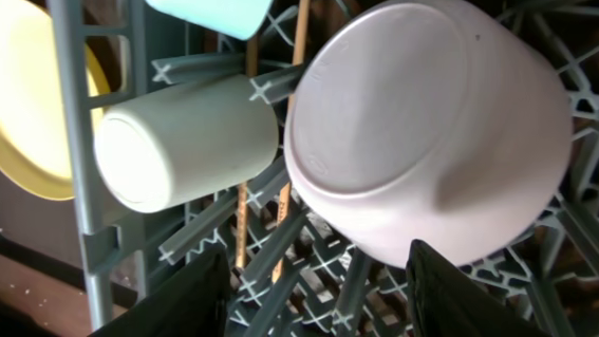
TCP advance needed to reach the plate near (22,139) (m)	0.247
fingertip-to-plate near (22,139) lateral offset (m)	0.300 to the left
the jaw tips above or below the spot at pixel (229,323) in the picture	above
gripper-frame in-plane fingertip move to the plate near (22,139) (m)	0.300 to the left / 0.069 down
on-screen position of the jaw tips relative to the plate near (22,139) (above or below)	below
